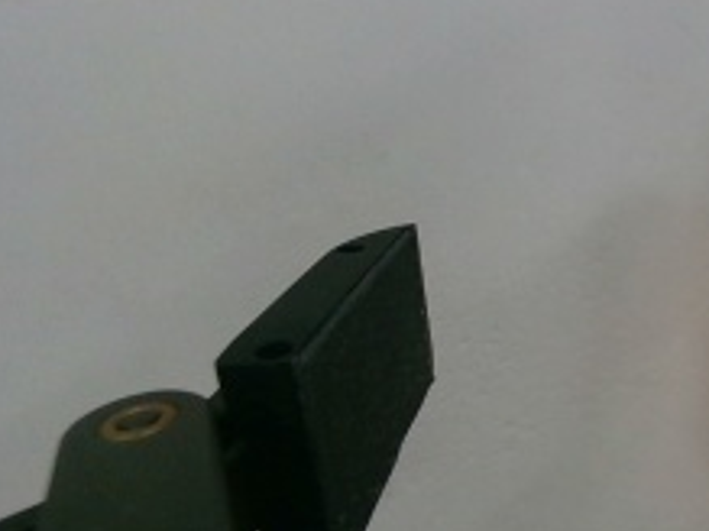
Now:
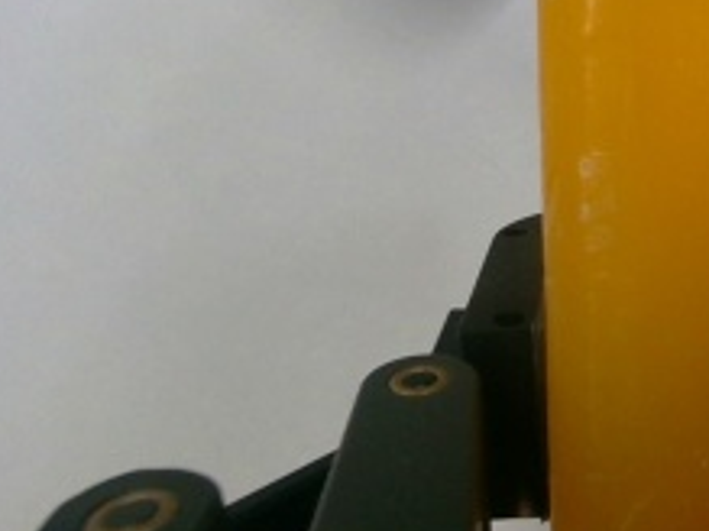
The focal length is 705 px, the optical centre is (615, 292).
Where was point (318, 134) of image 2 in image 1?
out of view
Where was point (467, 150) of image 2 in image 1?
[677, 20]
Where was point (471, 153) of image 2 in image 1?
[679, 23]
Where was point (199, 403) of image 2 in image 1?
[421, 122]
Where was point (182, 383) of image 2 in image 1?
[413, 106]
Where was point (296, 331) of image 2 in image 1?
[513, 97]
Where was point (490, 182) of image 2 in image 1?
[689, 44]
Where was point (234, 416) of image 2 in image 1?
[446, 139]
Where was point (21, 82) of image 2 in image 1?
out of view
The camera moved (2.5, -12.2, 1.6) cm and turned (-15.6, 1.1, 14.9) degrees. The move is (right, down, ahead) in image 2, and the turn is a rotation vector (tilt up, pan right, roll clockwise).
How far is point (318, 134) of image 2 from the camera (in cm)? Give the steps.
Match in image 1: out of view, so can't triangulate
Depth by eye ≈ 19.7 cm
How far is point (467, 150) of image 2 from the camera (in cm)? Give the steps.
Match in image 1: (677, 20)
Lens distortion: small
Corrected for the turn = (677, 20) rotated by (15.6, -1.1, -14.9) degrees = (561, -238)
Disparity in y = -238 − 150 = -388 px
Pixels from centre = -238 − 292 = -530 px
Depth = (focal length × move down − pixels from centre × move ahead) / disparity = (705 × (-12.2) − (-530) × 1.6) / (-388) = (-8601 − (-848)) / (-388) = -7753 / (-388) = 20.0 cm
